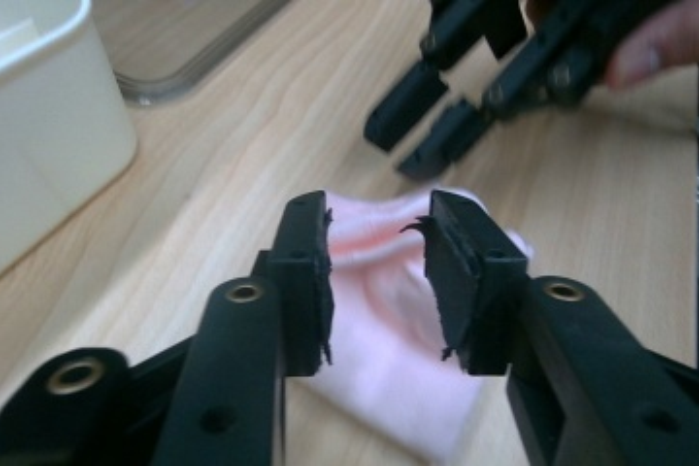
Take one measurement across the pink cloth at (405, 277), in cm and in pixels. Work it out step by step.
Physical size ≈ 9.8 cm
Edge pixels: (384, 434), (417, 192)
Apparent size = √((417 - 384)² + (434 - 192)²) = 244 px
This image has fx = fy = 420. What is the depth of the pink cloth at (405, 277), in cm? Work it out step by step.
Distance = focal length × physical size / apparent size = 420 × 9.8 / 244 = 16.9 cm
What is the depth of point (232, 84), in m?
0.255
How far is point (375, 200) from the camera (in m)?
0.211
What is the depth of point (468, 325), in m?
0.079
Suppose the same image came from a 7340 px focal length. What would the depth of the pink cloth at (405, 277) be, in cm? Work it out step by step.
Distance = focal length × physical size / apparent size = 7340 × 9.8 / 244 = 294.8 cm
